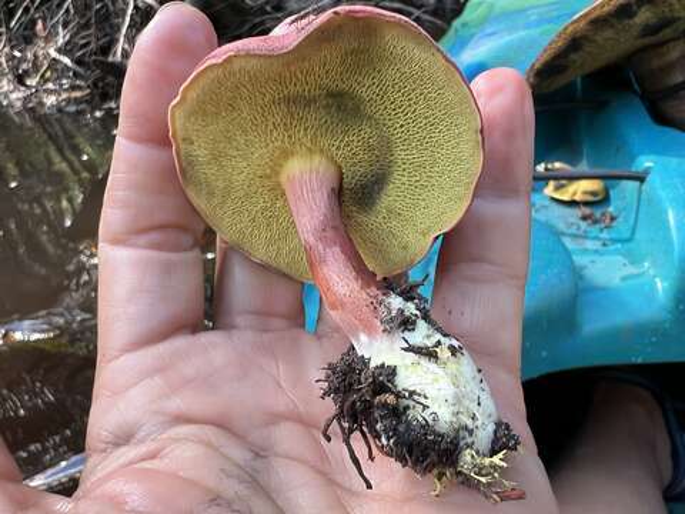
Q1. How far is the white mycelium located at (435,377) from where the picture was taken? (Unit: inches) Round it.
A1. ~9 inches

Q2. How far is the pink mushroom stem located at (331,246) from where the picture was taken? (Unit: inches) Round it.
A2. ~10 inches

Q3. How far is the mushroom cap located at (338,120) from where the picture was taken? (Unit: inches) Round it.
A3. ~10 inches

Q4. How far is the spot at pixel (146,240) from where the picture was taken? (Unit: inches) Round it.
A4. ~10 inches

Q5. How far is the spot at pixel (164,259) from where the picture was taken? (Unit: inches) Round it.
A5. ~10 inches

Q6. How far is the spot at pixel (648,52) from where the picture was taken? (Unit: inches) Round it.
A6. ~13 inches

